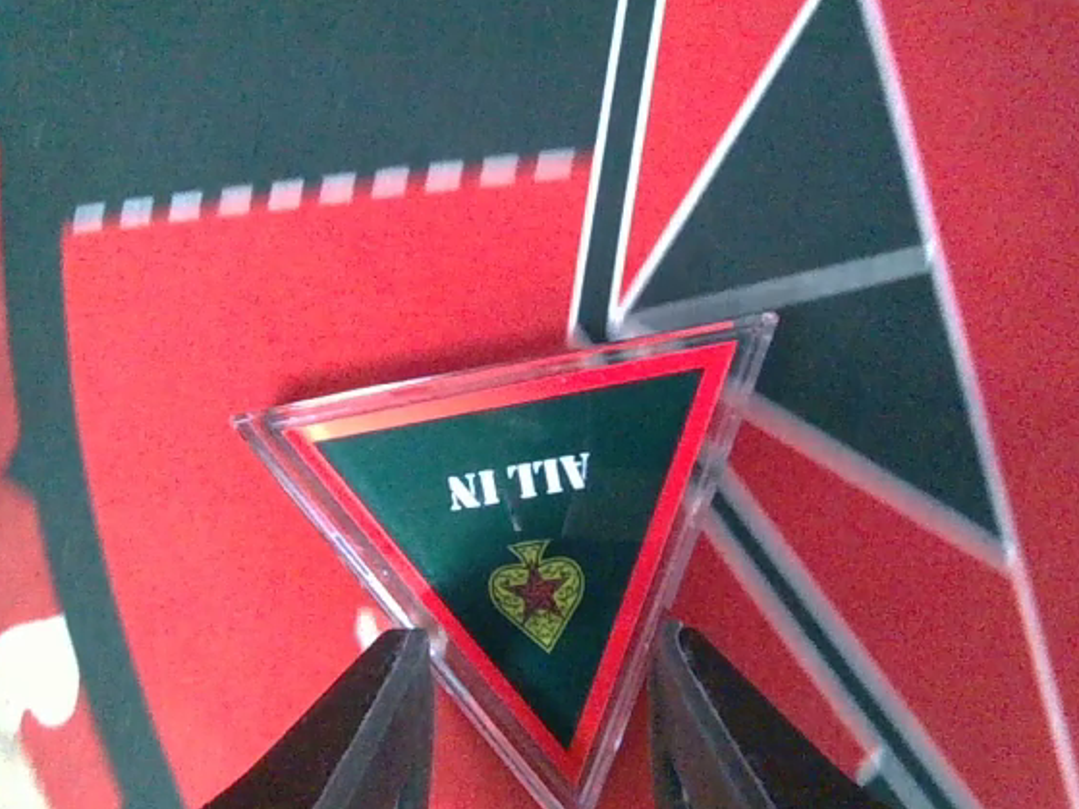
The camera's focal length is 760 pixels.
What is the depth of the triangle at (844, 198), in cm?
9.7
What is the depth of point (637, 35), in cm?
10.1
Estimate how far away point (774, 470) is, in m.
0.099
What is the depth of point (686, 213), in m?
0.100
